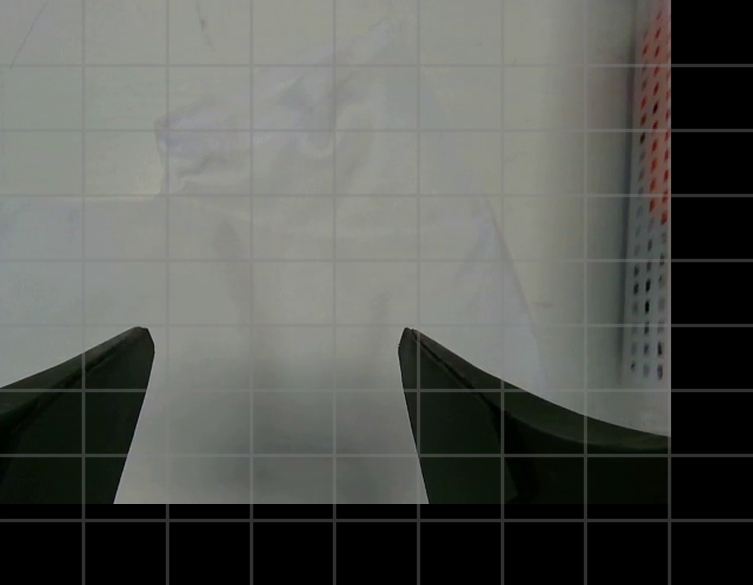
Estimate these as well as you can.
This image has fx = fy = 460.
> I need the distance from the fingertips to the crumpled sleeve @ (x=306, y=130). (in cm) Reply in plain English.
16.5 centimetres away.
